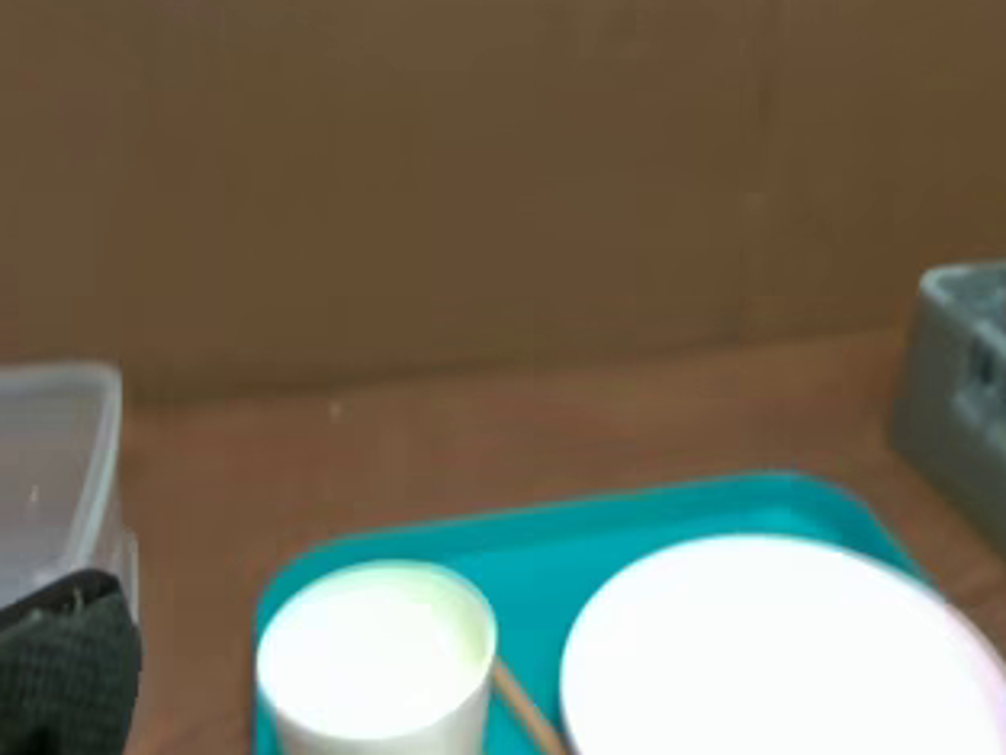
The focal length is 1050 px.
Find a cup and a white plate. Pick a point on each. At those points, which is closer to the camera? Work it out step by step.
Cup: pixel (374, 647), depth ≈ 36.3 cm
White plate: pixel (789, 692), depth ≈ 44.4 cm
Comparison: 36.3 < 44.4
Answer: cup
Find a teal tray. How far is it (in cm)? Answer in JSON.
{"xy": [541, 557], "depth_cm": 52.1}
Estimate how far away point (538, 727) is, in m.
0.418
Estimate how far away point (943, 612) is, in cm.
47.1
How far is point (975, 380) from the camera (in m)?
0.573
